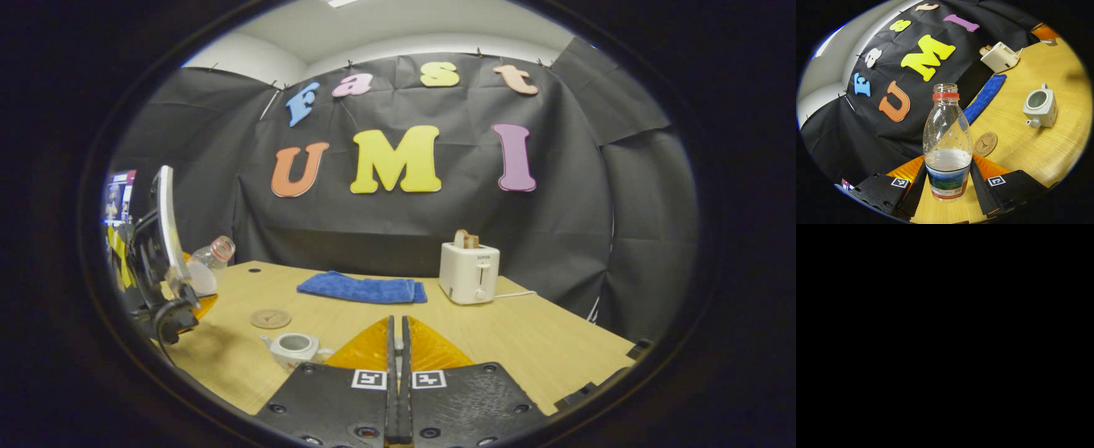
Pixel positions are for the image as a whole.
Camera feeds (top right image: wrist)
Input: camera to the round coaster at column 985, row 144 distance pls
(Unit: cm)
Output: about 23.4 centimeters
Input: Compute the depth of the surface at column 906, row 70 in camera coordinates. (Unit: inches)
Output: about 23.3 inches
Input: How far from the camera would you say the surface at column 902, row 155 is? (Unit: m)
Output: about 0.703 meters
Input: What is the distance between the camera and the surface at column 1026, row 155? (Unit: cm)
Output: about 11.5 centimeters
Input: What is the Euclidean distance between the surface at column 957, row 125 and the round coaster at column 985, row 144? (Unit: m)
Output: about 0.190 meters
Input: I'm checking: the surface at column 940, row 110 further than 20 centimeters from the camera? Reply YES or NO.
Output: NO
